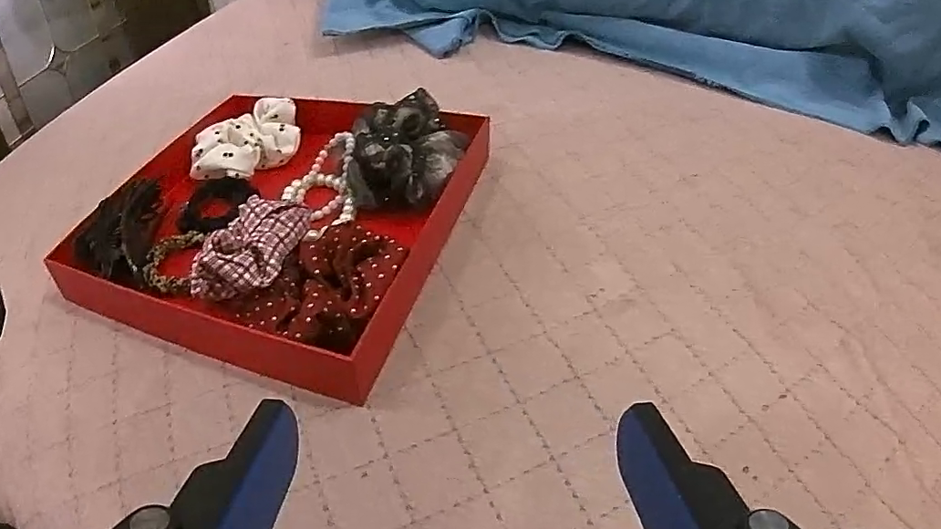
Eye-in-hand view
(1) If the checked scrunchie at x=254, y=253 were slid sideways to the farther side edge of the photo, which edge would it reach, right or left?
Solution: right
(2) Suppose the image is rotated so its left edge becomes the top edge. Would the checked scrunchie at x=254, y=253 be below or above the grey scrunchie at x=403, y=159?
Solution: above
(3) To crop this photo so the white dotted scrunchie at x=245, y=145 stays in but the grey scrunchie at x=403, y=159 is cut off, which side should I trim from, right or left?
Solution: right
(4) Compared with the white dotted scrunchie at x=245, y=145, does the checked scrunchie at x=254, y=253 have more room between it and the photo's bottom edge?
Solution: no
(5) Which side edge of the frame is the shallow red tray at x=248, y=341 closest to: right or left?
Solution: left
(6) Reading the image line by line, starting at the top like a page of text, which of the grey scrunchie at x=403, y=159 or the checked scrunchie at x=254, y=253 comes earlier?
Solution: the grey scrunchie
